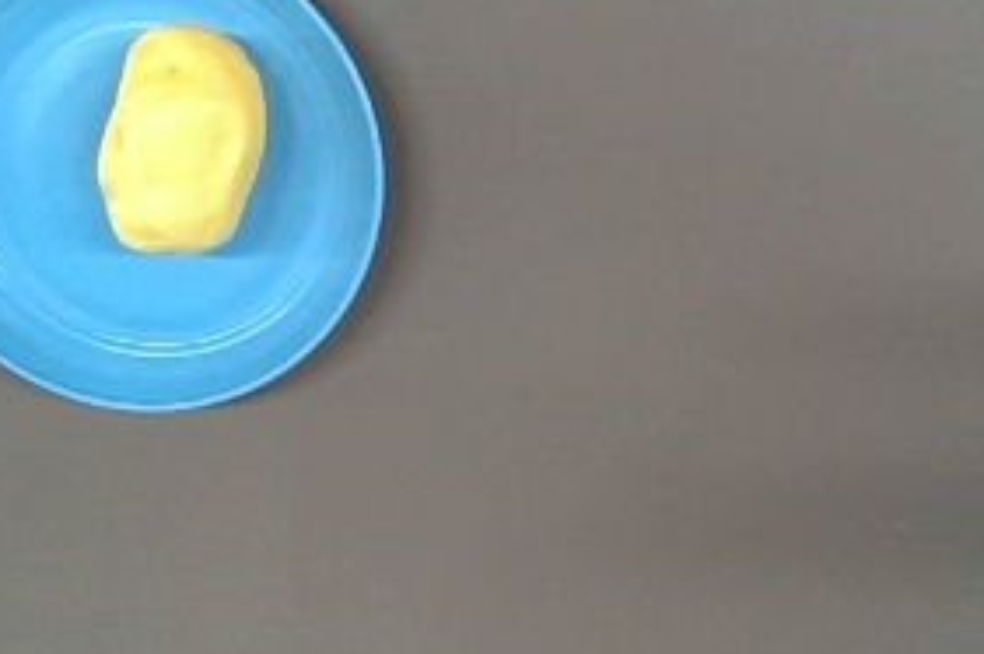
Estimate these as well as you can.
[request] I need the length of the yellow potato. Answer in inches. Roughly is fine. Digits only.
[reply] 3
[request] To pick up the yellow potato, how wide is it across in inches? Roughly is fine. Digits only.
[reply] 2
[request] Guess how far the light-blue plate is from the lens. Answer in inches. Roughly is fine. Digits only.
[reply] 22
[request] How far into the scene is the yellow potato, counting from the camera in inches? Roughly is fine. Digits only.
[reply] 20
